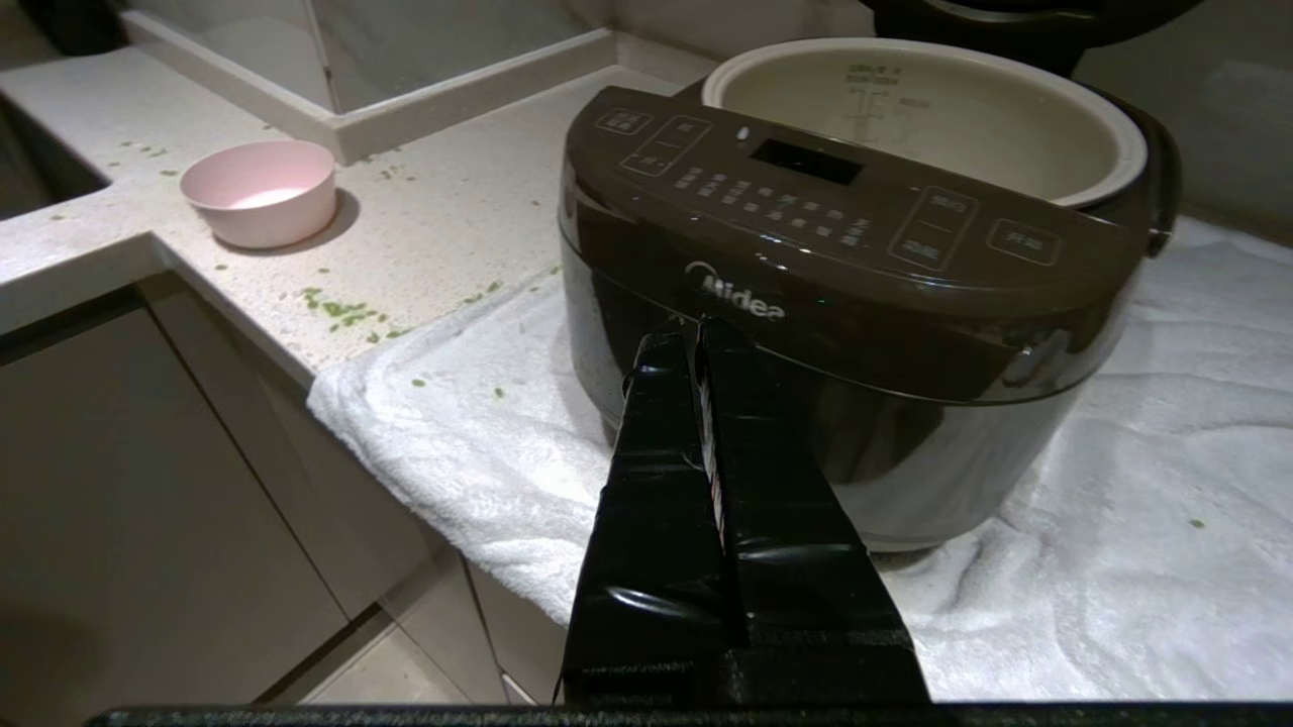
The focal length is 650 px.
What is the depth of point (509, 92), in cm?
76.7
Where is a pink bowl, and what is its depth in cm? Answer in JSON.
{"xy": [258, 188], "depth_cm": 59.7}
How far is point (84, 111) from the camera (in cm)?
71.8
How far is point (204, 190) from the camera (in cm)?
55.6
